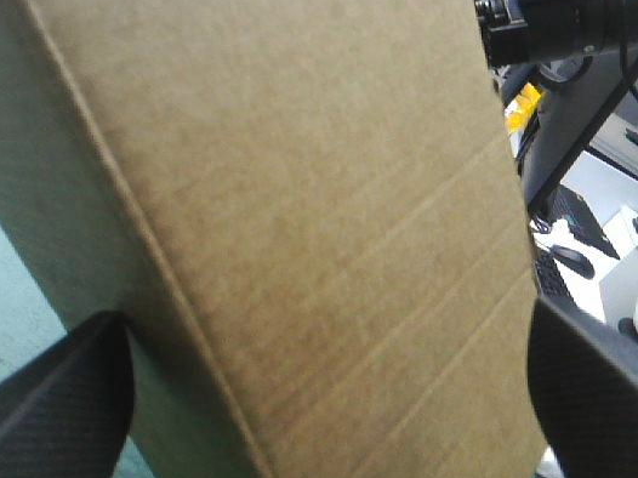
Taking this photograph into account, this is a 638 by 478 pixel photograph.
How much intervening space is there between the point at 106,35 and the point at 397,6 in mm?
71

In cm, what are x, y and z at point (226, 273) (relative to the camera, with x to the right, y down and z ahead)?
(-1.6, 0.6, 10.4)

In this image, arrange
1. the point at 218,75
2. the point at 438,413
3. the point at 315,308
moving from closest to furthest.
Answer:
the point at 218,75
the point at 315,308
the point at 438,413

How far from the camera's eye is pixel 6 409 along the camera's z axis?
8.4cm

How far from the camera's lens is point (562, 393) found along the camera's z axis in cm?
10.7

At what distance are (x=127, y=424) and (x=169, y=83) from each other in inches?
2.61

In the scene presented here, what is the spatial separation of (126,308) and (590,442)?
85 mm

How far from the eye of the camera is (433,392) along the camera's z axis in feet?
0.50

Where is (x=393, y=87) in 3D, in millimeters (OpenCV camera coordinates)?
(17, -34, 133)

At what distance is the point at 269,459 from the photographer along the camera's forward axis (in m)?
0.12

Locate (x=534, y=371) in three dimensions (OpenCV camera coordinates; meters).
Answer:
(0.042, 0.026, 0.119)

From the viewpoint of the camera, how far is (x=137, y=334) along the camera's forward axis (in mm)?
122

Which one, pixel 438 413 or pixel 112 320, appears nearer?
pixel 112 320

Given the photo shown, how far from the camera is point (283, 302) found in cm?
11.4

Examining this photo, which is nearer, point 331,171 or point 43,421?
point 43,421

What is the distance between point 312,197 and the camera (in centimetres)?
11.7

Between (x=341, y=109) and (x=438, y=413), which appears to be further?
(x=438, y=413)

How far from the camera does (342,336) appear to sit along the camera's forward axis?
12.7 centimetres

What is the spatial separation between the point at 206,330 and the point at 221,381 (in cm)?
1.0

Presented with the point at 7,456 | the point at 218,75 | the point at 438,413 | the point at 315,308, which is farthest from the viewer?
the point at 438,413

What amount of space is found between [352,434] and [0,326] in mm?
401

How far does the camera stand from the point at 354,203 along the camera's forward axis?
0.415 feet
